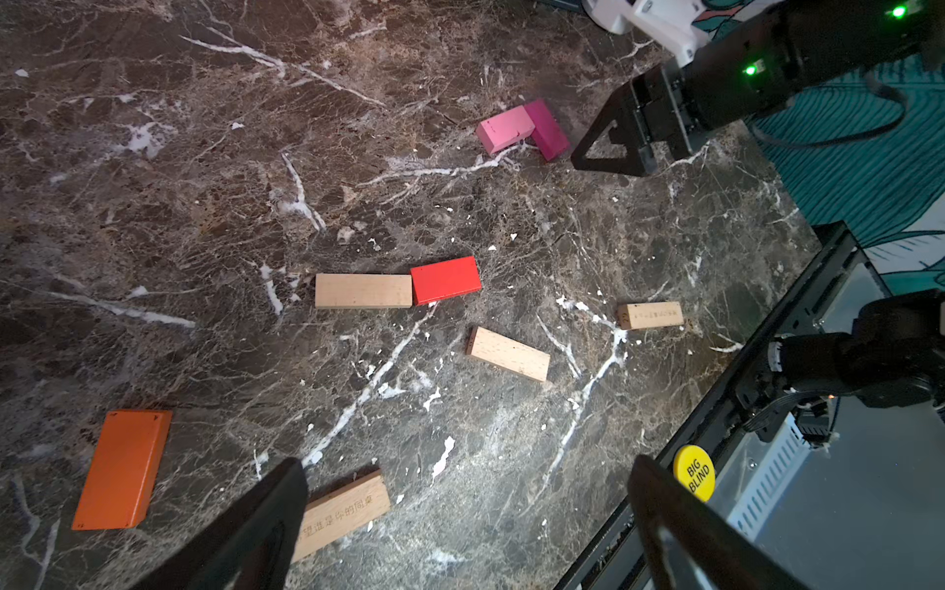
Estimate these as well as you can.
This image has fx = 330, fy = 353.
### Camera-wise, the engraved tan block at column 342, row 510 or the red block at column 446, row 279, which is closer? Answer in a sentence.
The nearer one is the engraved tan block.

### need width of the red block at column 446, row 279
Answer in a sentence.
That'd be about 3.1 centimetres.

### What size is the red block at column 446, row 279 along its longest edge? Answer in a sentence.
It's 6.1 centimetres long.

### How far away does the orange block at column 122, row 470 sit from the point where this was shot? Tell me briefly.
About 19.9 centimetres from the camera.

